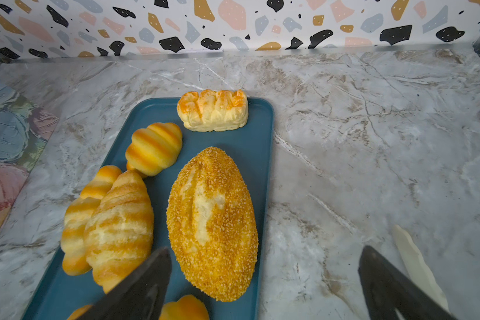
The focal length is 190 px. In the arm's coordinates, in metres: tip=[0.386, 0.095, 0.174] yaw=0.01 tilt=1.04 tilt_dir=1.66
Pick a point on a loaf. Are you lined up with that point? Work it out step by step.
Loaf: pixel (210, 210)
Spot straight below the gripper: (283, 271)
Error right in the image ≈ -0.073 m
Error up in the image ≈ 0.049 m
Image right, in the arm's axes = (cos(yaw), sin(yaw)) = (cos(0.01), sin(0.01)) = (1.000, 0.010)
Image up, in the arm's axes = (-sin(yaw), cos(yaw)) = (-0.010, 1.000)
Move = error right · image right + error up · image up = -0.073 · (1.000, 0.010) + 0.049 · (-0.010, 1.000) = (-0.073, 0.048) m
Target = tip + move = (0.386, 0.095) + (-0.073, 0.048) = (0.313, 0.143) m
Distance to move = √((-0.073)² + 0.048²) = 0.087 m
Lined up (within 0.02 m)? 0.087 ≥ 0.02, so no
